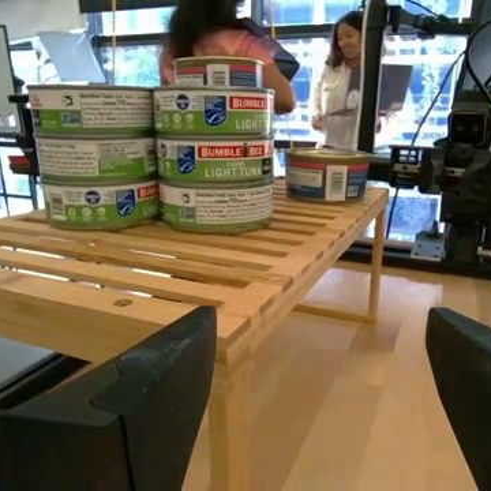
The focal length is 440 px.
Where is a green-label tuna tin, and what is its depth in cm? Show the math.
Position in the image: (207, 111)
Endpoints: (155, 110), (271, 113)
Apparent size = sqrt((271 - 155)**2 + (113 - 110)**2) = 116 px
Actual size ~ 7.7 cm
Distance = focal length * actual size / apparent size = 440 * 7.7 / 116 = 29.2 cm
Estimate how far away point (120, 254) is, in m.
0.260
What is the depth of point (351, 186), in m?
0.413
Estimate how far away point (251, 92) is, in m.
0.287
